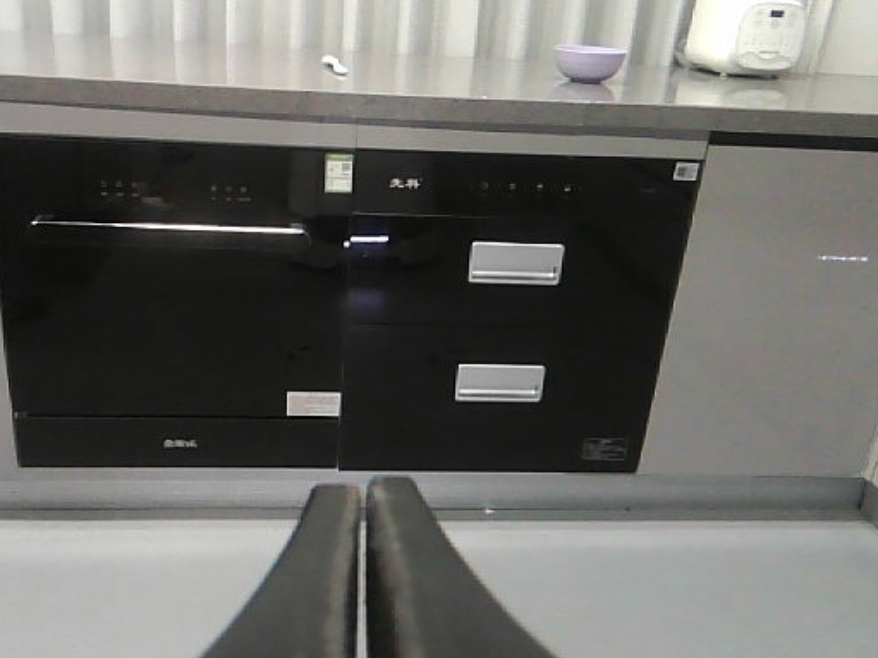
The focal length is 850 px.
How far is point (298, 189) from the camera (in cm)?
138.3
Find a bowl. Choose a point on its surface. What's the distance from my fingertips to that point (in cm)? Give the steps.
Where the fingertips would meet: pixel (359, 535), depth ≈ 12.0 cm
Bowl: pixel (585, 62), depth ≈ 152.6 cm
Ahead = object depth − fingertip depth = 152.6 − 12.0 = 140.6 cm
Right of the fingertips ≈ 40.4 cm
Down from the fingertips ≈ -49.5 cm
Distance = √(ahead² + right² + down²) = √(140.6² + 40.4² + (-49.5)²) = 154.4 cm
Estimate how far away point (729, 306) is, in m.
1.52
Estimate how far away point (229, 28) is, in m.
1.86
